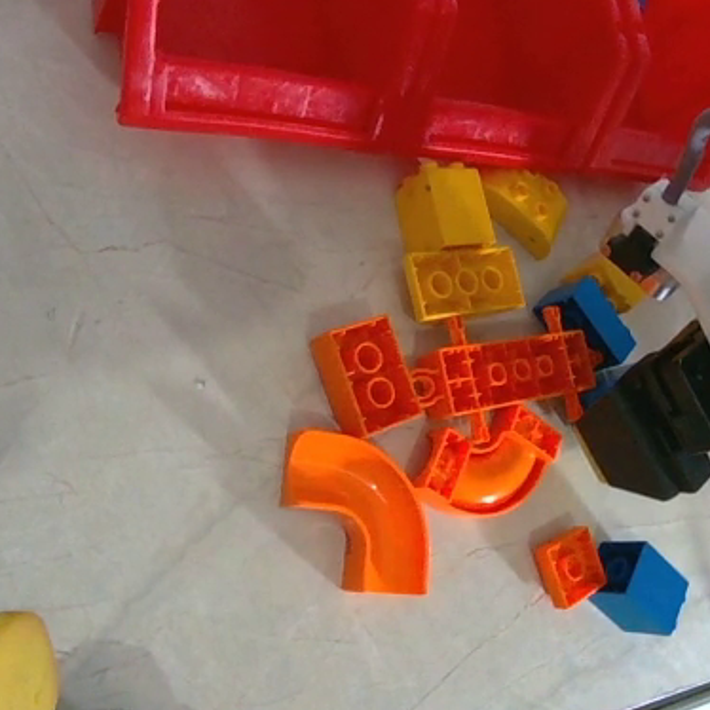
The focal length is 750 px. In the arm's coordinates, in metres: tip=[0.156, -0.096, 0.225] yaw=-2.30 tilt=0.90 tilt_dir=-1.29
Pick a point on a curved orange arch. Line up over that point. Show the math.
Curved orange arch: at (342, 475)
Going straight down, the gripper lands at: (90, 604)
Error right in the image ≈ 0.093 m
Error up in the image ≈ 0.051 m
Image right, in the arm's axes = (cos(yaw), sin(yaw)) = (cos(-2.30), sin(-2.30)) = (-0.666, -0.746)
Image up, in the arm's axes = (-sin(yaw), cos(yaw)) = (0.746, -0.666)
Move = error right × image right + error up × image up = 0.093 × (-0.666, -0.746) + 0.051 × (0.746, -0.666) = (-0.024, -0.103) m
Goal = tip + move = (0.156, -0.096) + (-0.024, -0.103) = (0.132, -0.199) m
Distance to move = √((-0.024)² + (-0.103)²) = 0.106 m
Lined up already (within 0.02 m)? 0.106 ≥ 0.02, so no
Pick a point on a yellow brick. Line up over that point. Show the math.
Yellow brick: at (439, 204)
Going straight down, the gripper lands at: (90, 604)
Error right in the image ≈ 0.130 m
Error up in the image ≈ 0.178 m
Image right, in the arm's axes = (cos(yaw), sin(yaw)) = (cos(-2.30), sin(-2.30)) = (-0.666, -0.746)
Image up, in the arm's axes = (-sin(yaw), cos(yaw)) = (0.746, -0.666)
Move = error right × image right + error up × image up = 0.130 × (-0.666, -0.746) + 0.178 × (0.746, -0.666) = (0.046, -0.216) m
Goal = tip + move = (0.156, -0.096) + (0.046, -0.216) = (0.202, -0.312) m
Distance to move = √(0.046² + (-0.216)²) = 0.221 m
Lined up already (within 0.02 m)? 0.221 ≥ 0.02, so no
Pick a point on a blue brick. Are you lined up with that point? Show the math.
Blue brick: at (642, 598)
Going straight down, the gripper lands at: (90, 604)
Error right in the image ≈ 0.253 m
Error up in the image ≈ -0.004 m
Image right, in the arm's axes = (cos(yaw), sin(yaw)) = (cos(-2.30), sin(-2.30)) = (-0.666, -0.746)
Image up, in the arm's axes = (-sin(yaw), cos(yaw)) = (0.746, -0.666)
Move = error right × image right + error up × image up = 0.253 × (-0.666, -0.746) + (-0.004) × (0.746, -0.666) = (-0.171, -0.186) m
Goal = tip + move = (0.156, -0.096) + (-0.171, -0.186) = (-0.015, -0.282) m
Distance to move = √((-0.171)² + (-0.186)²) = 0.253 m
Lined up (within 0.02 m)? 0.253 ≥ 0.02, so no
